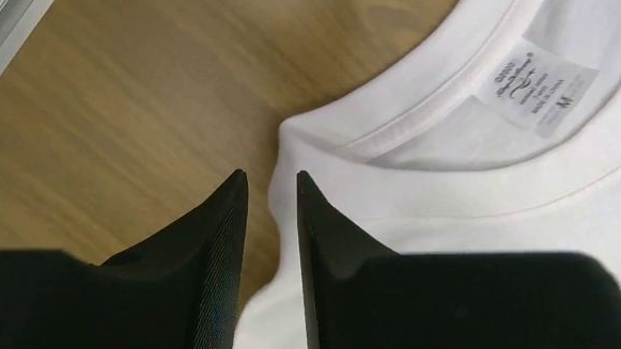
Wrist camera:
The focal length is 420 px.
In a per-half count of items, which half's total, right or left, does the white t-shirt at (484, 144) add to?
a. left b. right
b.
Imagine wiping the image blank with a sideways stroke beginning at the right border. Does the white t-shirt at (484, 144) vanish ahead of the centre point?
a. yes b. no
a.
